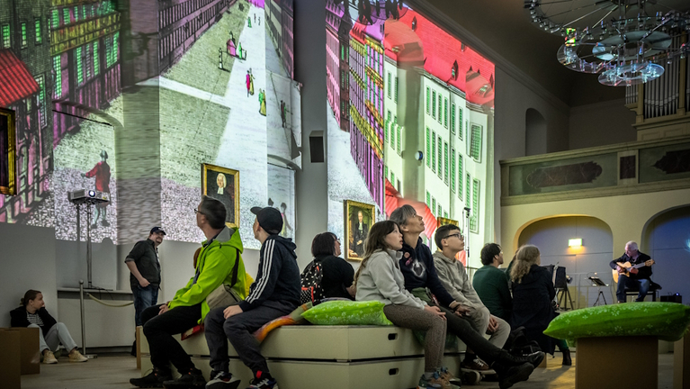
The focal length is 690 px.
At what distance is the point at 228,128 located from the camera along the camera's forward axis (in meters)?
10.7

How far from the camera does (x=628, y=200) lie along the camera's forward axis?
1628 cm

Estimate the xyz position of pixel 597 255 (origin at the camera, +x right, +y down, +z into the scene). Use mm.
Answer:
(6456, 1551, 17594)

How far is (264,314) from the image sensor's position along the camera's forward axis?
171 inches

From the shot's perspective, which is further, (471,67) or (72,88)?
(471,67)

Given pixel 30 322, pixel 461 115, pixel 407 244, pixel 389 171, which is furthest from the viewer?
pixel 461 115

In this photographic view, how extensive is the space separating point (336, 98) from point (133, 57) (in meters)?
4.08

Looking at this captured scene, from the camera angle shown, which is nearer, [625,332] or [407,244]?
[625,332]

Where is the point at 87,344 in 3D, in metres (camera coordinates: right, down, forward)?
(-3.30, 1.92, 8.83)

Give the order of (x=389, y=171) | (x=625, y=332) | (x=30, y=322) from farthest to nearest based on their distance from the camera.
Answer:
(x=389, y=171), (x=30, y=322), (x=625, y=332)

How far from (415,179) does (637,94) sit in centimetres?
661

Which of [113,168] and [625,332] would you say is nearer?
[625,332]

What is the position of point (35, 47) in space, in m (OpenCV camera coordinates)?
(-3.72, -1.77, 8.29)

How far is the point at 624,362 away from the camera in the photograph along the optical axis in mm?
3525

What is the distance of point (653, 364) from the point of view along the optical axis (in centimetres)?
351

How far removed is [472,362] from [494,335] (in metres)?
0.53

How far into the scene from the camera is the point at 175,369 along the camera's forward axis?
4.81m

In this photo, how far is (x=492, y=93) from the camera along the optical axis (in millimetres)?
18172

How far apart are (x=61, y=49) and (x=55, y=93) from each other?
24.4 inches

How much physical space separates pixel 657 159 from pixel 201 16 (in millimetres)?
10898

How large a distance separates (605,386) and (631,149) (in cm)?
1396

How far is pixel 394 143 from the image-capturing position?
14.8 m

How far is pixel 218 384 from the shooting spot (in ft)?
13.9
